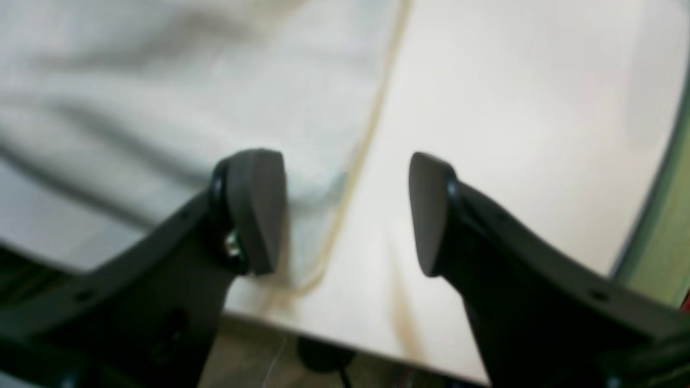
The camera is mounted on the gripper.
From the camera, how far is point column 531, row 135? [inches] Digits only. 8.2
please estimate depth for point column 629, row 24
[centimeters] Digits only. 22.0
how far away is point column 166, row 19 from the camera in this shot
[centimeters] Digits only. 12.7
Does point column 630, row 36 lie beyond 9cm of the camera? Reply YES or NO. YES
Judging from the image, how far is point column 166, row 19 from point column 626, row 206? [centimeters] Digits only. 36.0
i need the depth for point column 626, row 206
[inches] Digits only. 10.1
